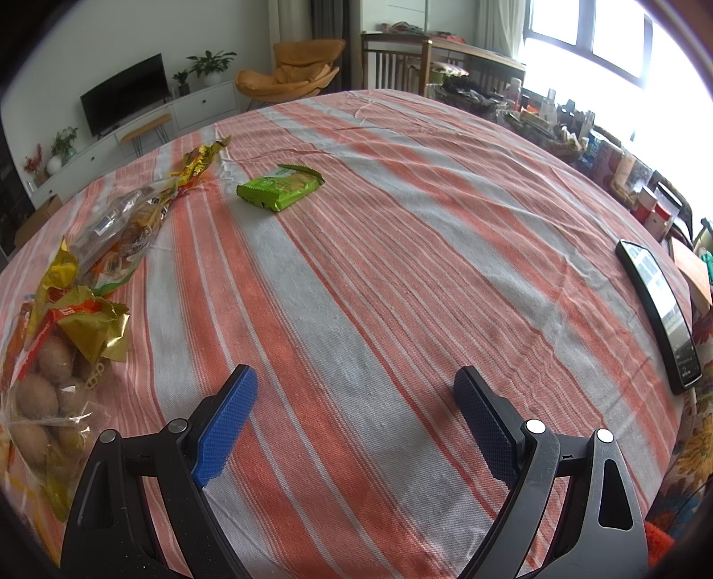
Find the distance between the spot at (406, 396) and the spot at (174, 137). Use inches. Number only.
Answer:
106.8
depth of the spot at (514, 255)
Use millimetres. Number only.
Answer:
161
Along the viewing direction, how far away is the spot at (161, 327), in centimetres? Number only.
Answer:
13.1
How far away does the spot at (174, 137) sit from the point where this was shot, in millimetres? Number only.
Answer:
1755
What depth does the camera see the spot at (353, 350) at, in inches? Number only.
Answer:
4.9
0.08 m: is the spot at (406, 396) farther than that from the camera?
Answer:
yes
